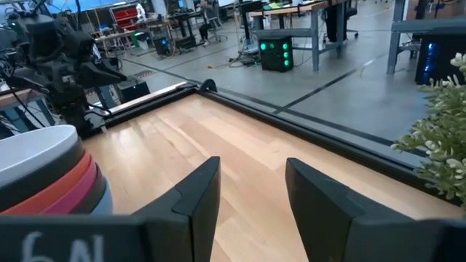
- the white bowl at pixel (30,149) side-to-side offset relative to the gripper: left by 0.281 metres
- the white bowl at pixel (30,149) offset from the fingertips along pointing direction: 0.182 metres
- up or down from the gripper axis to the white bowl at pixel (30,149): down
